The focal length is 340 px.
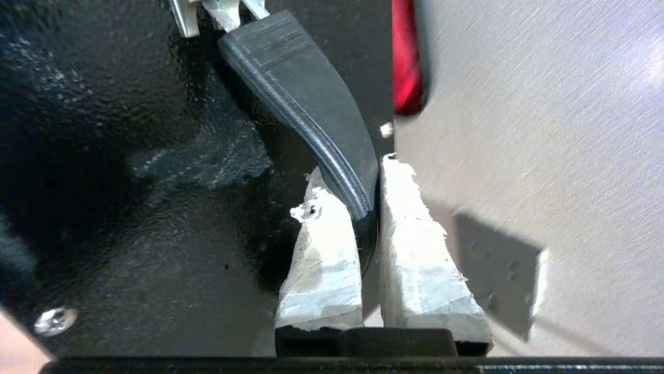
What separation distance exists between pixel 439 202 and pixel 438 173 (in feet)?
0.133

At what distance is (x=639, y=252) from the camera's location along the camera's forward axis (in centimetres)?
22.4

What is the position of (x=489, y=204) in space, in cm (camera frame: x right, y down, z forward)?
(14.2, 1.5, 30.3)

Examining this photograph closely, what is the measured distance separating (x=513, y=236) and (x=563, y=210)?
62mm

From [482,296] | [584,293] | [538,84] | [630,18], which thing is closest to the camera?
[630,18]

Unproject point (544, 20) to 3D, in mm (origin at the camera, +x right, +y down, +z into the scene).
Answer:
(116, -92, 182)

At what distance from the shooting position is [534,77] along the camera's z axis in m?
0.205

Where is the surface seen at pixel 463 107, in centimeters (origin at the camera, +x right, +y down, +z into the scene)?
(10.1, -6.3, 25.8)

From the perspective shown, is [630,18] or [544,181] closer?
[630,18]

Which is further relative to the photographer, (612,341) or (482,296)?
(482,296)

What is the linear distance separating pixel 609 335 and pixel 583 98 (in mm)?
231

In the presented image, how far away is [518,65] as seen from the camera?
208 mm

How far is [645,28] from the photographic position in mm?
155

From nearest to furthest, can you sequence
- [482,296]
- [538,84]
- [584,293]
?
[538,84] → [584,293] → [482,296]

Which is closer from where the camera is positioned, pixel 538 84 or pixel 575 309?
pixel 538 84

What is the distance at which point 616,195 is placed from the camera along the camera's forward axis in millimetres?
212

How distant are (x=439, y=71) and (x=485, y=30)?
0.157ft

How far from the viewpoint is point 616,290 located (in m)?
0.258

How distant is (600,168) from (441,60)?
0.414ft

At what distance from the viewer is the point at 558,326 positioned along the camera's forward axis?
0.339m

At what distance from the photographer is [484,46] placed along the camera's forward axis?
21.6 cm

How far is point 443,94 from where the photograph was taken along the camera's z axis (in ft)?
0.867
